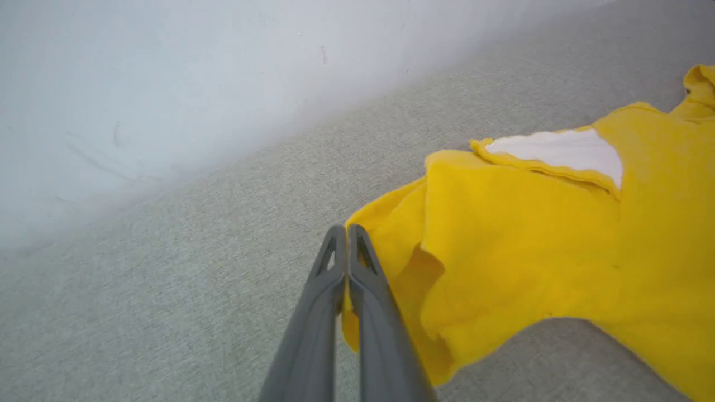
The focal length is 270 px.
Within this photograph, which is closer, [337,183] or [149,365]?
[149,365]

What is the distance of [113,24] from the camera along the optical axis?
194mm

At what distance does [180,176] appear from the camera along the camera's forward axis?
320 mm

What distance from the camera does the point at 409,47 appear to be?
12.95 inches

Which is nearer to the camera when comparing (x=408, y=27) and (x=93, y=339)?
(x=93, y=339)

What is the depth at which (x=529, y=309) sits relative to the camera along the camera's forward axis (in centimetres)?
12.9

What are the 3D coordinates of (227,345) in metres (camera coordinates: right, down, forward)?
(-0.066, 0.077, 0.138)

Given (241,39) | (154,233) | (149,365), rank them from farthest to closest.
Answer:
(241,39), (154,233), (149,365)

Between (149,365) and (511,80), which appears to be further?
(511,80)

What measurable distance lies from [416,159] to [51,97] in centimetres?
29.6

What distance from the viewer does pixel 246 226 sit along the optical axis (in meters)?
0.184

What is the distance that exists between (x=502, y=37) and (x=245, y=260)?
0.439 metres

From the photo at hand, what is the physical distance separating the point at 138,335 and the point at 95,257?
82mm

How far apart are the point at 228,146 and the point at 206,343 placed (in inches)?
9.30

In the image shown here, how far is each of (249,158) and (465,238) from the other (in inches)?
7.18

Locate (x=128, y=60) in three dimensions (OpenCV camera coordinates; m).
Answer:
(-0.186, -0.109, 0.215)

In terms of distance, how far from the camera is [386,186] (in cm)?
19.1

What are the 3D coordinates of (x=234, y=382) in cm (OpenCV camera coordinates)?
(-5.7, 8.9, 12.7)

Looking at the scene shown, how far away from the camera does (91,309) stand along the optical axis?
16.0 cm

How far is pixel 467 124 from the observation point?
8.81 inches

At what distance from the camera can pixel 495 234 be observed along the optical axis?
13.7cm

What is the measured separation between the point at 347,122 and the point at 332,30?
0.340 ft

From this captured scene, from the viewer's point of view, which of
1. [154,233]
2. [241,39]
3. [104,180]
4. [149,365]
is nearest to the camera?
[149,365]
